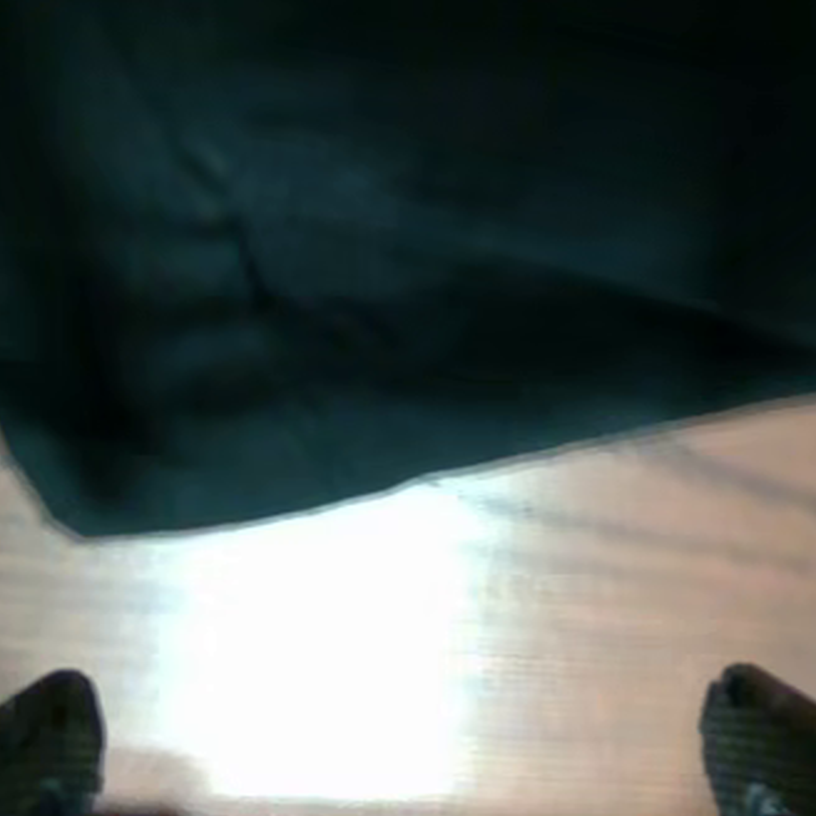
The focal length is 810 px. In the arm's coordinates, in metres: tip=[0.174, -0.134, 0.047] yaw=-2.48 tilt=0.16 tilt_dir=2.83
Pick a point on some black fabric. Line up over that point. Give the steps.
Black fabric: pixel (379, 230)
Going straight down, the gripper lands at: (374, 438)
Offset right in the image ≈ 0.001 m
Offset up in the image ≈ 0.039 m
Image right, in the arm's axes = (cos(yaw), sin(yaw)) = (cos(-2.48), sin(-2.48)) = (-0.789, -0.614)
Image up, in the arm's axes = (-sin(yaw), cos(yaw)) = (0.614, -0.789)
Move = offset right × image right + offset up × image up = 0.001 × (-0.789, -0.614) + 0.039 × (0.614, -0.789) = (0.023, -0.031) m
New position = tip + move = (0.174, -0.134) + (0.023, -0.031) = (0.197, -0.165) m
Distance to move = √(0.023² + (-0.031)²) = 0.039 m
Lined up already (within 0.02 m)? 0.039 ≥ 0.02, so no
